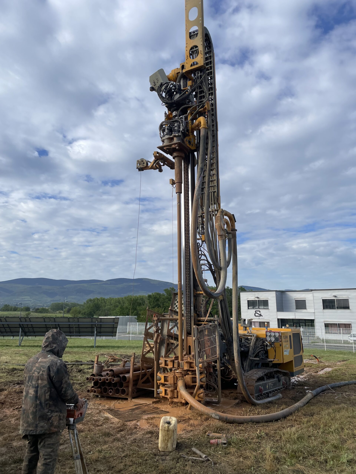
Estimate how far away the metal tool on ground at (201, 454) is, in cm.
597.7
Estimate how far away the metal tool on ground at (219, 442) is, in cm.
657.8
